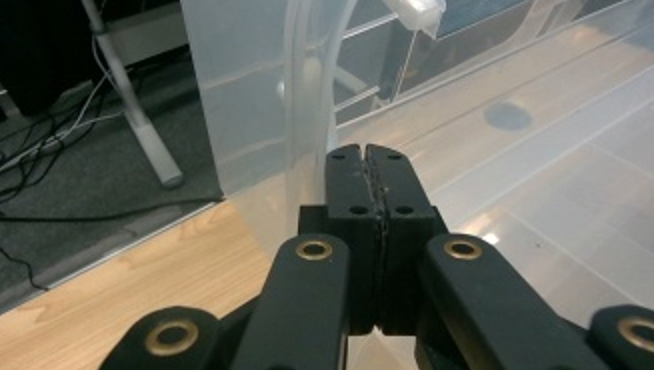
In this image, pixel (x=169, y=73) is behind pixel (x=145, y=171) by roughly 0.47 m.
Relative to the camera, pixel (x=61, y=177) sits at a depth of 1.47 m.
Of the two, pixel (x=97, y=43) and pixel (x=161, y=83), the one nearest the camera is pixel (x=97, y=43).
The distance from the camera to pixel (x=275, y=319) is 0.06 m.
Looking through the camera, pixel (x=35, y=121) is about 1.71 m away.
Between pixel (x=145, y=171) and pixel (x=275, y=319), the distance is 1.53 m.
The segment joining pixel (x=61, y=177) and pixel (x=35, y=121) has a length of 0.41 m.
